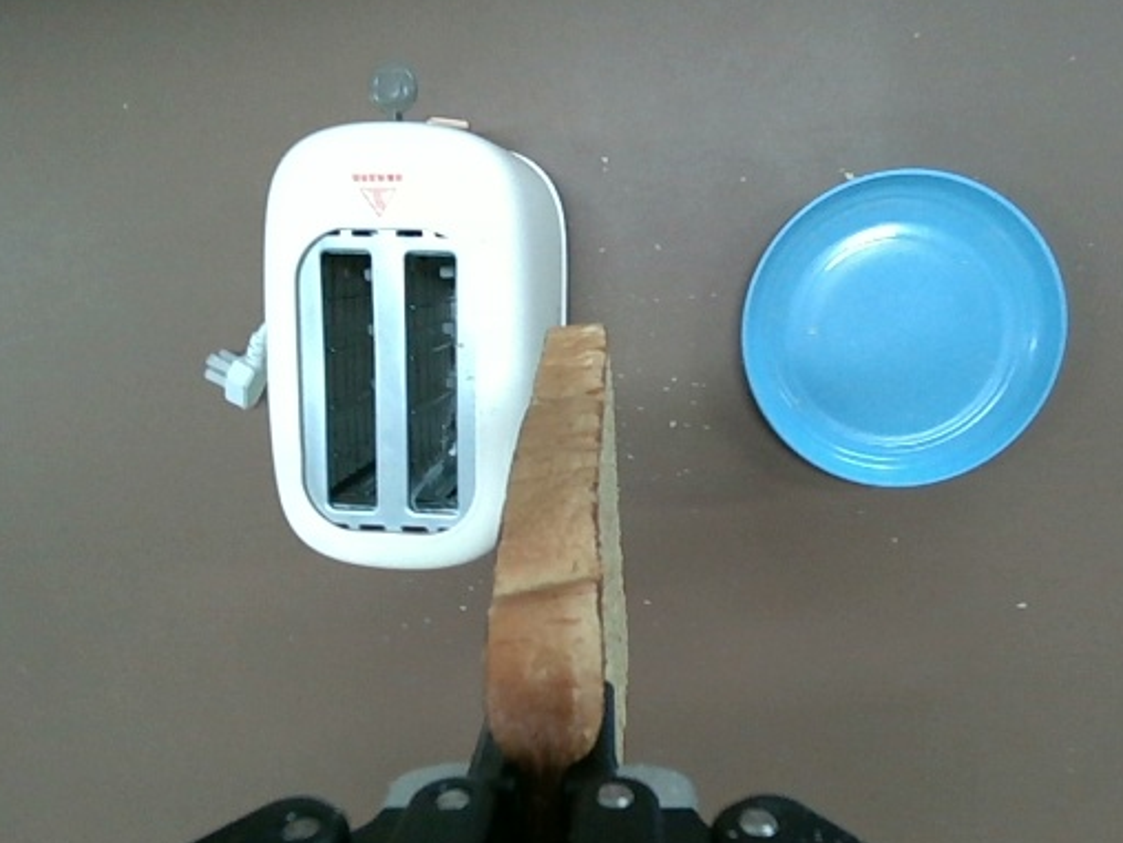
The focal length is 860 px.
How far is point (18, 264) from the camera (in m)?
0.581
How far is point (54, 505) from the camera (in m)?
0.611
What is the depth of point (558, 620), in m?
0.135
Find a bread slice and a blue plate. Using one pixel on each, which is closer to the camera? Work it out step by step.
Bread slice: at (558, 638), depth ≈ 13.3 cm
Blue plate: at (905, 306), depth ≈ 54.4 cm
Depths: 13.3 < 54.4
Closer: bread slice
